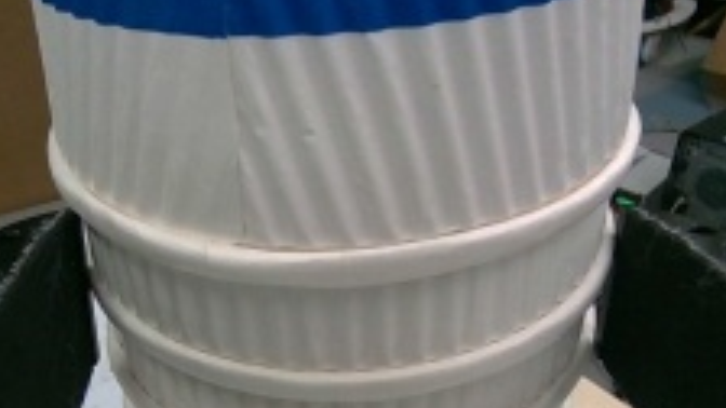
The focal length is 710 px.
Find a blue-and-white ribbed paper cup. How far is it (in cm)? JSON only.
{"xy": [341, 69], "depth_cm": 5.7}
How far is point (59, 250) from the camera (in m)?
0.10
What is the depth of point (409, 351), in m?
0.07
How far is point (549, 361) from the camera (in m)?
0.08
